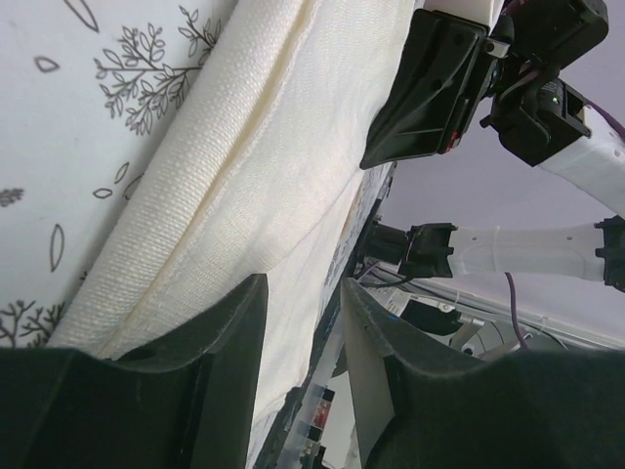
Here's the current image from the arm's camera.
The distance between the lens and point column 432, row 208 is 90 cm.
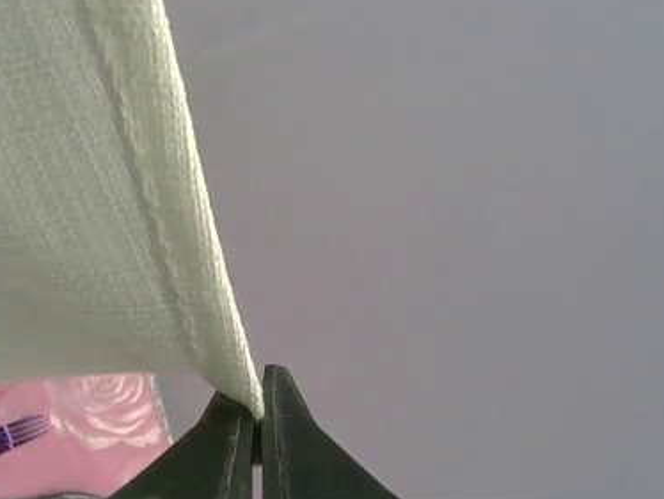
The distance between the lens and point column 288, row 245 is 75 cm.
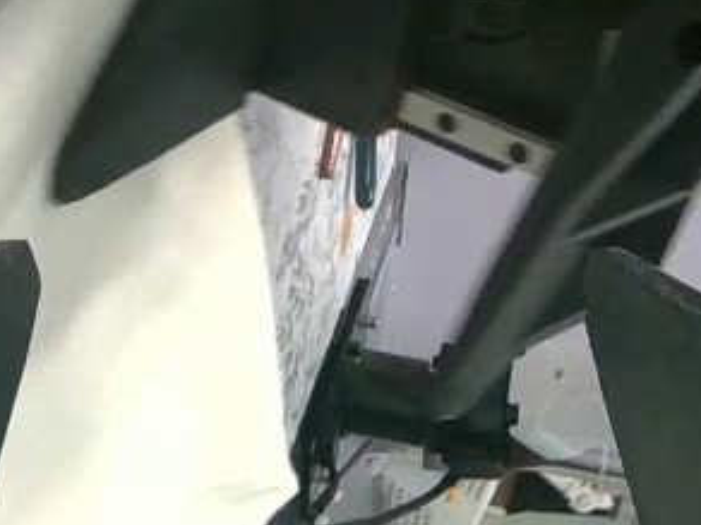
The distance between the lens and point column 464, row 240 is 95 cm.
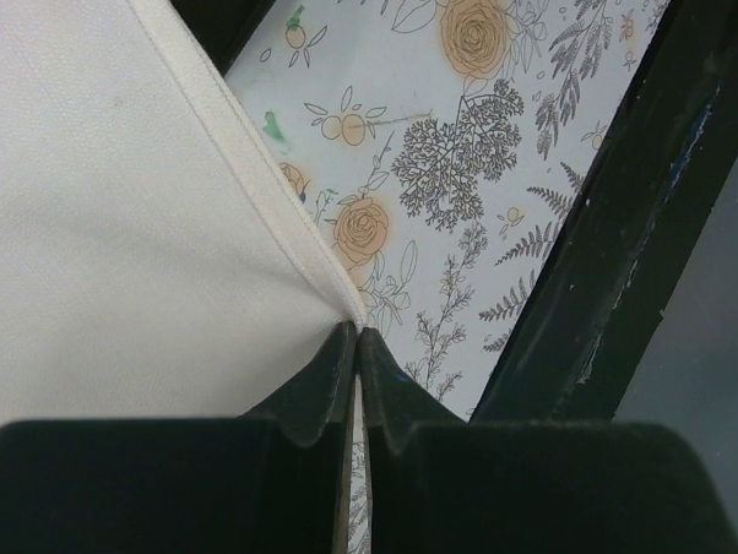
The distance between the lens and point column 332, row 170 is 20 cm.
